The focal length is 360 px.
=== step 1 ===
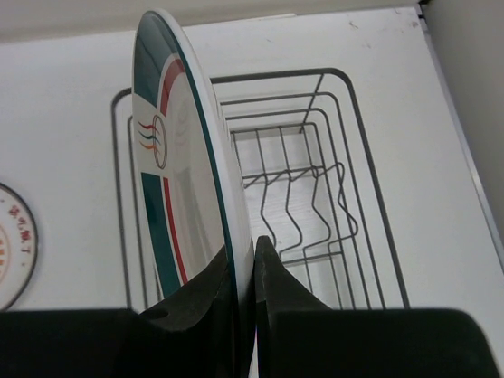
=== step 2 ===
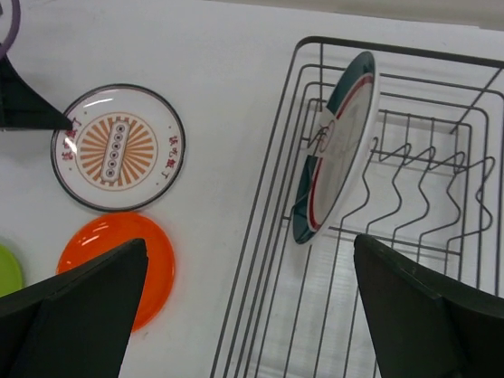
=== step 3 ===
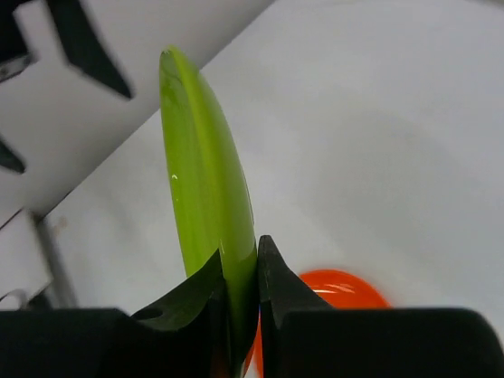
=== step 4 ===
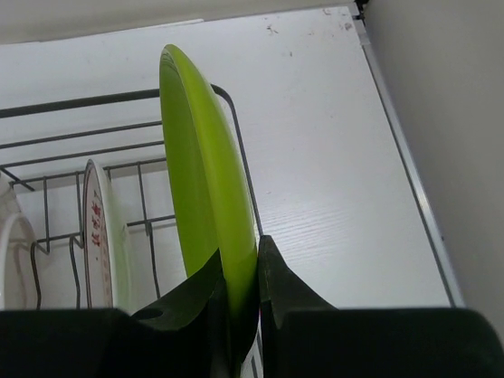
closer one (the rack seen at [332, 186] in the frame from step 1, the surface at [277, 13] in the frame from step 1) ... The rack seen at [332, 186] in the frame from step 1.
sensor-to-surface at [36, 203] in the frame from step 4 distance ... 14.4 inches.
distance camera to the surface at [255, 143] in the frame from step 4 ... 15.8 inches.
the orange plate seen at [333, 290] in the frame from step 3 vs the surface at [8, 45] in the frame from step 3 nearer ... The surface at [8, 45] in the frame from step 3.
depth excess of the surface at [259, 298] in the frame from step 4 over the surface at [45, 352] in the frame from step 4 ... 2.0 inches.
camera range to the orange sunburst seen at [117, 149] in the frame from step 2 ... 20.1 inches.
